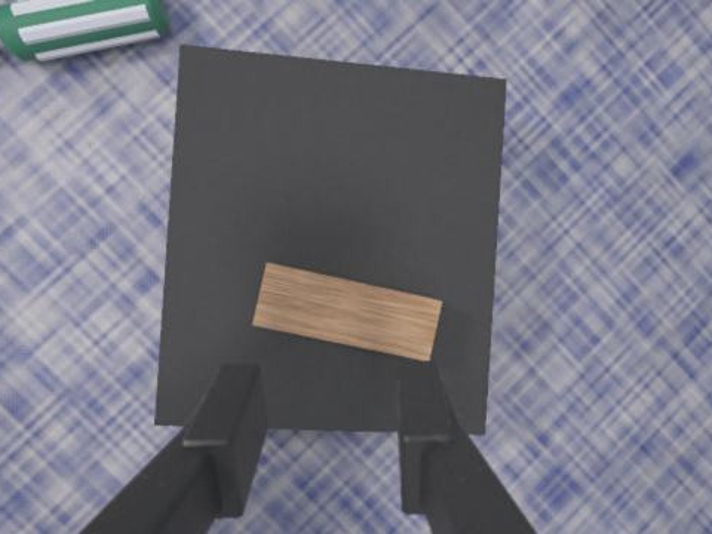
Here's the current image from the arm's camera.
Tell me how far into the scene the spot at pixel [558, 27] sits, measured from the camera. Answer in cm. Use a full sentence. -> The z-distance from the camera to the spot at pixel [558, 27] is 26.8 centimetres.
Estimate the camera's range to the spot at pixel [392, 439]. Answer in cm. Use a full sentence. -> From the viewpoint of this photo, the spot at pixel [392, 439] is 26.3 centimetres away.
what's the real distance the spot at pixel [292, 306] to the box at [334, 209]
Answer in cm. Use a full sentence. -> The segment joining the spot at pixel [292, 306] and the box at [334, 209] has a length of 4.5 centimetres.
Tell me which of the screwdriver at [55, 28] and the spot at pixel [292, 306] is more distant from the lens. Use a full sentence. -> Between the screwdriver at [55, 28] and the spot at pixel [292, 306], the object deeper in the scene is the screwdriver at [55, 28].
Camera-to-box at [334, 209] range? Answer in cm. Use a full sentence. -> The z-distance from the camera to the box at [334, 209] is 21.3 centimetres.
